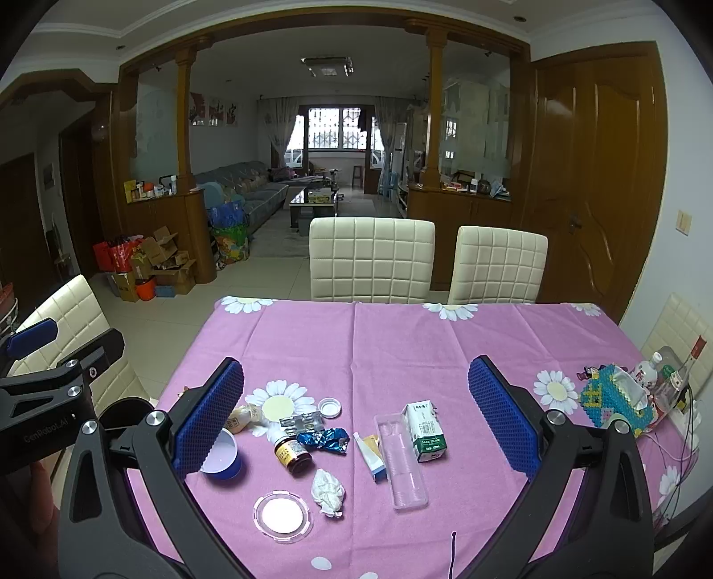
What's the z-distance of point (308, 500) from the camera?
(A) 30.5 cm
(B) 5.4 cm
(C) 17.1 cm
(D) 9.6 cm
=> A
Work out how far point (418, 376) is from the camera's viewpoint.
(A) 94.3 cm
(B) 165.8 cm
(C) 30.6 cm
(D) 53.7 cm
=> D
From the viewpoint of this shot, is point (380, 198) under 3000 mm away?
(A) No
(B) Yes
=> A
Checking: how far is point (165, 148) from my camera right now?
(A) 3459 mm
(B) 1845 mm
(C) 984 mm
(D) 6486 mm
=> B
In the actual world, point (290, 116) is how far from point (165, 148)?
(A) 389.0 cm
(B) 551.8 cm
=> A
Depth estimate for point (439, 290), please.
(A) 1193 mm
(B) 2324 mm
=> B
